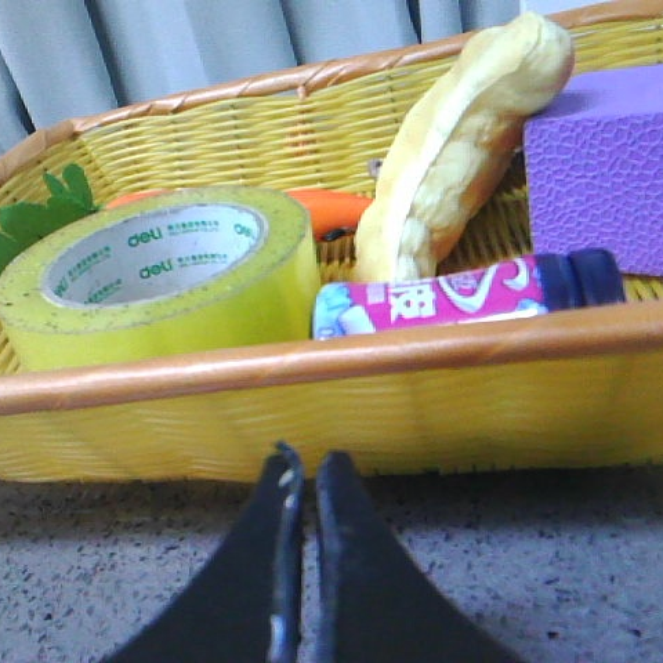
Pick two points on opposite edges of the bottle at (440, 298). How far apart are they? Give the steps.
Real size ≈ 7.8 cm
Endpoints: (314, 316), (620, 273)
Size in pixels = √((620 − 314)² + (316 − 273)²) = 309 px
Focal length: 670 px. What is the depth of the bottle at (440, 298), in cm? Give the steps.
Distance = focal length × real size ÷ size in pixels = 670 × 7.8 ÷ 309 = 16.9 cm
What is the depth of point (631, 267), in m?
0.25
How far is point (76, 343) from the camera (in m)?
0.20
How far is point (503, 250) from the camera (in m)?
0.29
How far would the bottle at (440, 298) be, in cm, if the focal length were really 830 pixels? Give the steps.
Distance = focal length × real size ÷ size in pixels = 830 × 7.8 ÷ 309 = 21.0 cm
